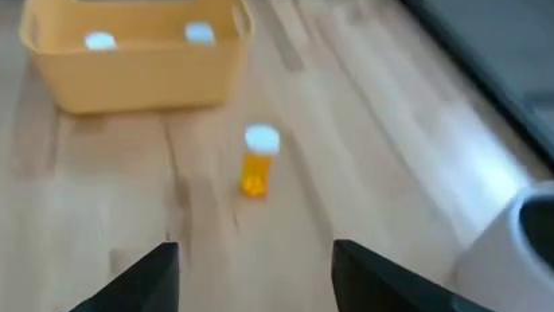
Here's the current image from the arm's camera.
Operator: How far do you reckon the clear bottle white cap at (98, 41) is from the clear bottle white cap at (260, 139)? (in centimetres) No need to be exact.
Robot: About 18 cm.
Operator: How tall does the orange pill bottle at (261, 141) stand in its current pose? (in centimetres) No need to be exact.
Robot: Its top is 6 cm up.
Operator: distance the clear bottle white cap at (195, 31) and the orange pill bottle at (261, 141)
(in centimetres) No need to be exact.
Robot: Straight line: 15 cm.
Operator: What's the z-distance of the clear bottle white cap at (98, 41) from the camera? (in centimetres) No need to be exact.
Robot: I'd estimate 39 cm.
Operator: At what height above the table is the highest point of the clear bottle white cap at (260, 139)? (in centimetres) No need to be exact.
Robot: Its top is 6 cm up.
